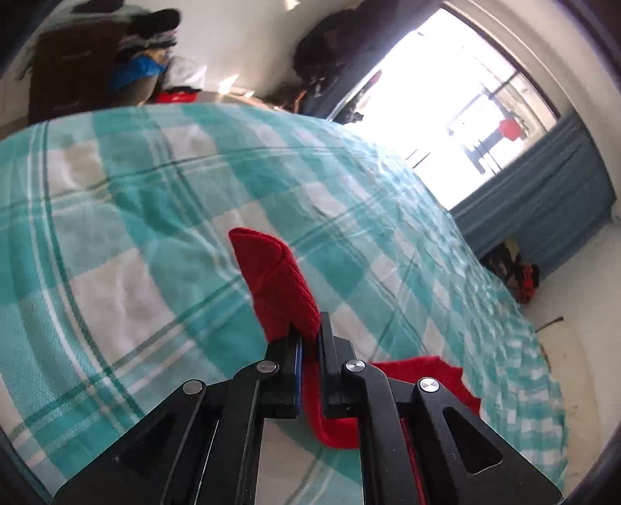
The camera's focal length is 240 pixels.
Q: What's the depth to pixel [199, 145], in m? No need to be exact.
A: 0.29
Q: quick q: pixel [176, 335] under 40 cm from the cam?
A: Yes.
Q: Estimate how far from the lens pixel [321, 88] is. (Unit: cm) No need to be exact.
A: 175
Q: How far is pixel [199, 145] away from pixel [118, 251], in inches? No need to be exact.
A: 8
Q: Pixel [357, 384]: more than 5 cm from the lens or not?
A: Yes.
